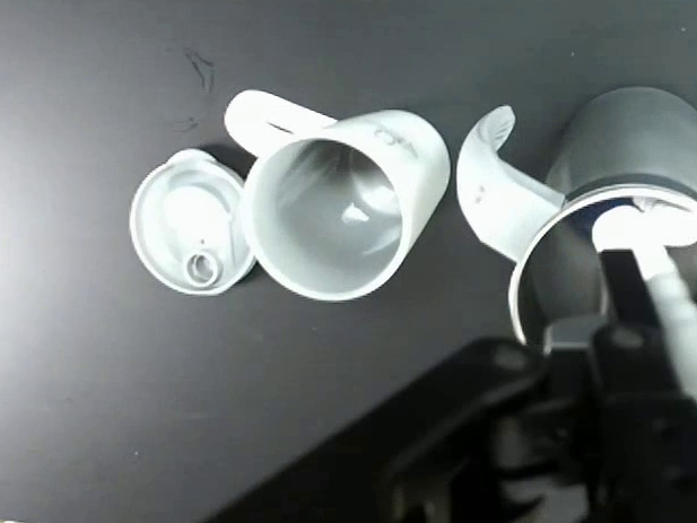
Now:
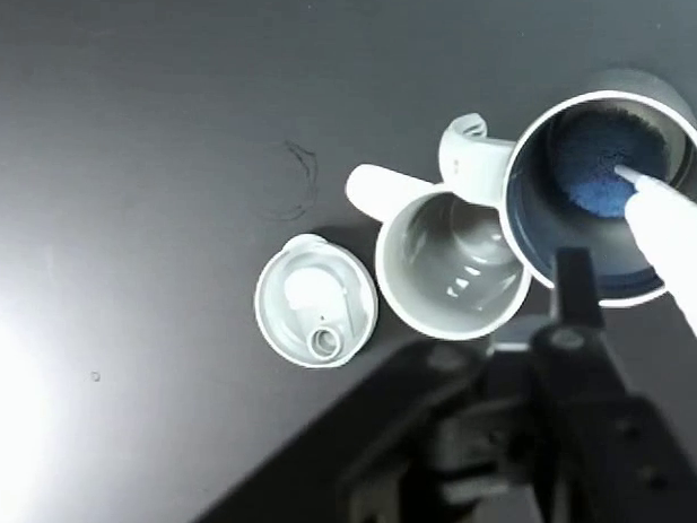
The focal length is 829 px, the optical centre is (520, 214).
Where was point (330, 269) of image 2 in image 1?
[216, 191]
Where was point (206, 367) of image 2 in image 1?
[77, 274]
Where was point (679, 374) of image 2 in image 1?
hidden
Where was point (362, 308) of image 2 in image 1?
[244, 239]
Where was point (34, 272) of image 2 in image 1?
out of view
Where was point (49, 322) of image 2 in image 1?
out of view
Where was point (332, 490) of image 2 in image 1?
on the gripper
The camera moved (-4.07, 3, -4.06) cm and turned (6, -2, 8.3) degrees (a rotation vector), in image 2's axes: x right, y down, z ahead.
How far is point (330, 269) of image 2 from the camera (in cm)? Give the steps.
Match in image 1: (216, 191)
Lens distortion: small
Without the rotation = (216, 191) rotated by (-6, 2, -8.3) degrees = (253, 319)
Shift in x = 253 - 330 = -77 px
Pixels from centre = 253 - 520 = -267 px
Depth = (focal length * move right - pixels from centre * move ahead) / shift = (829 * (-4.07) - (-267) * (-4.06)) / (-77) = (-3374.03 - 1084.02) / (-77) = -4458.05 / (-77) = 57.9 cm
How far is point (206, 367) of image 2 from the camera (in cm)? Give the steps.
Match in image 1: (77, 274)
Lens distortion: small
Without the rotation = (77, 274) rotated by (-6, 2, -8.3) degrees = (126, 422)
Shift in x = 126 - 206 = -80 px
Pixels from centre = 126 - 520 = -394 px
Depth = (focal length * move right - pixels from centre * move ahead) / shift = (829 * (-4.07) - (-394) * (-4.06)) / (-80) = (-3374.03 - 1599.64) / (-80) = -4973.67 / (-80) = 62.2 cm
